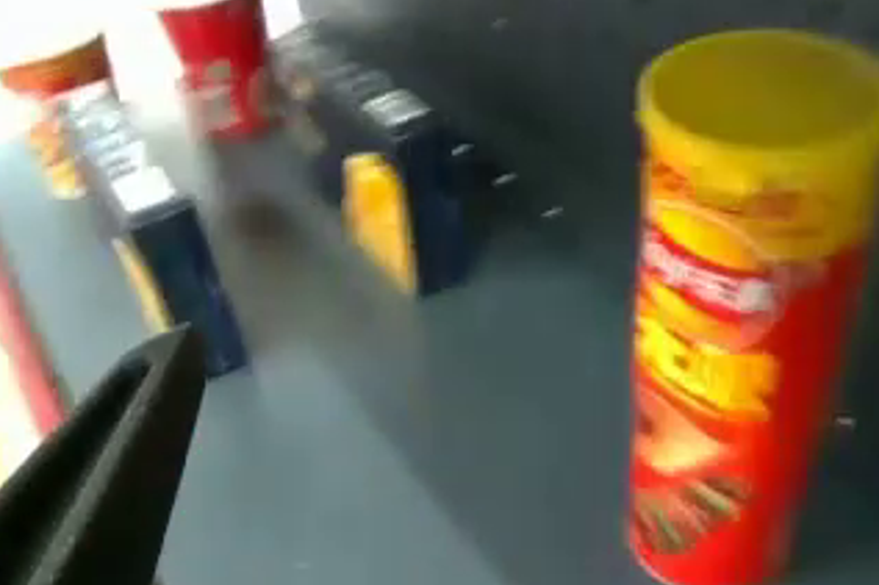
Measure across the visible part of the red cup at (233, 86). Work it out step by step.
Real size ≈ 9.2 cm
Edges: (211, 5), (247, 133)
Size in pixels = √((247 − 211)² + (133 − 5)²) = 133 px
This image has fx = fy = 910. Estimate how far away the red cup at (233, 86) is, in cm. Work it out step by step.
Depth = focal length × real size / size in pixels = 910 × 9.2 / 133 = 62.9 cm
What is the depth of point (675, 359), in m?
0.30
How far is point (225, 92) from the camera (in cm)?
63.6
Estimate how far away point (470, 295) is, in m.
0.52
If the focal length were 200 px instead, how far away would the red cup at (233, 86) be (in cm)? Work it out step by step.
Depth = focal length × real size / size in pixels = 200 × 9.2 / 133 = 13.8 cm
